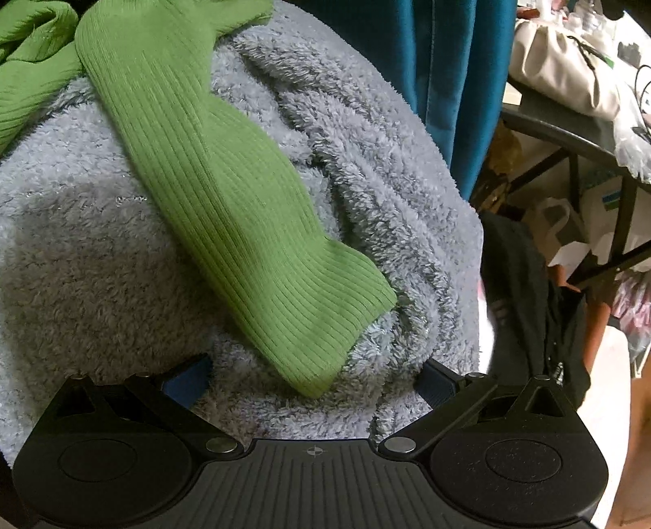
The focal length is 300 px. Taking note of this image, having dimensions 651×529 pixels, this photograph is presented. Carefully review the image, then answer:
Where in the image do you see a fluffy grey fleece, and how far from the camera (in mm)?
(81,252), 87 mm

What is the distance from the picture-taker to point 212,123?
10.2 centimetres

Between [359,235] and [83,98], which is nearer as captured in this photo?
[83,98]

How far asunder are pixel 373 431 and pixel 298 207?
4.27 inches

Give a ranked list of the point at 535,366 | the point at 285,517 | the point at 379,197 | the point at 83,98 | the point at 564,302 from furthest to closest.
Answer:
the point at 564,302
the point at 535,366
the point at 379,197
the point at 83,98
the point at 285,517

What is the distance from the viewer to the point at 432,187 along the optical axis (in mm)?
161

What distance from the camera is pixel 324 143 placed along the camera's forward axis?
0.460 feet

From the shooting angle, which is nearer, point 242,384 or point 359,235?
point 242,384

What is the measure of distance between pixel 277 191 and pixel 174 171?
4.1cm

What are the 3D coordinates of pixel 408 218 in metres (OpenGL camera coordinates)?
(0.049, 0.034, -0.146)

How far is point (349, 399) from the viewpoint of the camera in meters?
0.131

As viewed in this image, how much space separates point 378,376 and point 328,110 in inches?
5.25

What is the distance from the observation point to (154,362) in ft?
0.350

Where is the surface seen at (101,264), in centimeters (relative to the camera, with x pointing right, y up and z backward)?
(-7.6, 0.8, -9.2)

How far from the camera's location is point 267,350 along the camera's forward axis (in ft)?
0.388

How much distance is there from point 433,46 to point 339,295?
8.90 inches

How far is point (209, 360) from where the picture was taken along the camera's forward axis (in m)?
0.120

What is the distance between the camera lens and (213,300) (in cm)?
12.0
